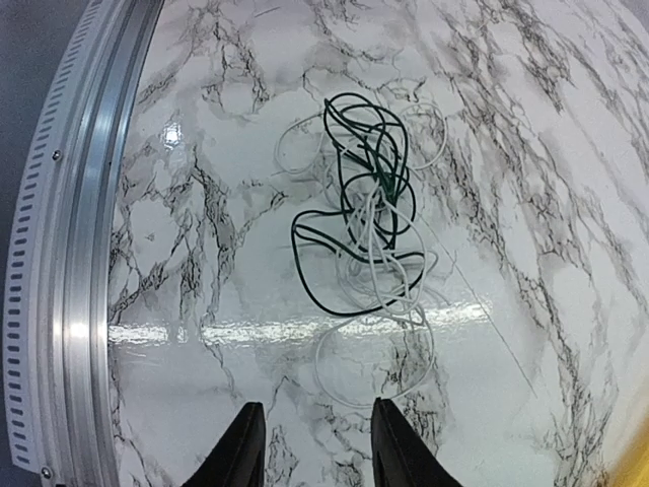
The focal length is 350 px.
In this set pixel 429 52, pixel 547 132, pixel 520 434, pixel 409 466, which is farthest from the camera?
pixel 429 52

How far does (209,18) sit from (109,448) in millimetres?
386

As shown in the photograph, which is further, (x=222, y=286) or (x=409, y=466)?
(x=222, y=286)

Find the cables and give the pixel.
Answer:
[376,188]

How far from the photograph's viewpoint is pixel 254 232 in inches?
8.93

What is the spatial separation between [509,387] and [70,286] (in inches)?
12.69

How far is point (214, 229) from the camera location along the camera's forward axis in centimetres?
22.8

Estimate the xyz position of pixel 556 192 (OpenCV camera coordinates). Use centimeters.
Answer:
(19.0, -3.8, 23.0)

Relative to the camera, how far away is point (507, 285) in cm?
21.2

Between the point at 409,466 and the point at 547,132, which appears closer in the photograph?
the point at 409,466

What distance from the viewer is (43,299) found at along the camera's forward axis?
218mm

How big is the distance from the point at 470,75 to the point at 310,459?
12.55 inches

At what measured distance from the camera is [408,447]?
0.067 meters

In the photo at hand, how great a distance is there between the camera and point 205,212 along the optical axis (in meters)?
0.232

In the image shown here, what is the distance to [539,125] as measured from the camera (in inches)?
9.76

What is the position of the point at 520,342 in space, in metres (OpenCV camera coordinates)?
(0.137, 0.068, 0.201)

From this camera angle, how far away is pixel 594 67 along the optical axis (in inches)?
10.70

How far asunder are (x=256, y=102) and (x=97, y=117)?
15.3 cm
